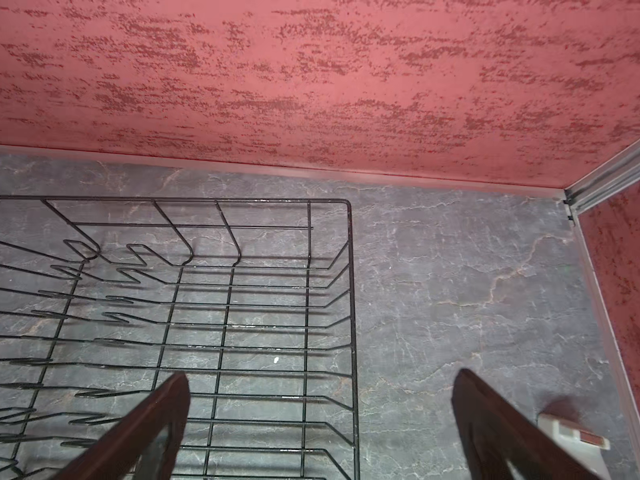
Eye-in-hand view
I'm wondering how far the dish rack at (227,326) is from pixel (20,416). 27.2 cm
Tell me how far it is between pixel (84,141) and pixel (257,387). 52.4 cm
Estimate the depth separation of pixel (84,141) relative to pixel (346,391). 13.7 cm
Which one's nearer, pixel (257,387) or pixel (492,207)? Pixel (257,387)
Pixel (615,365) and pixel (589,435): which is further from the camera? Pixel (615,365)
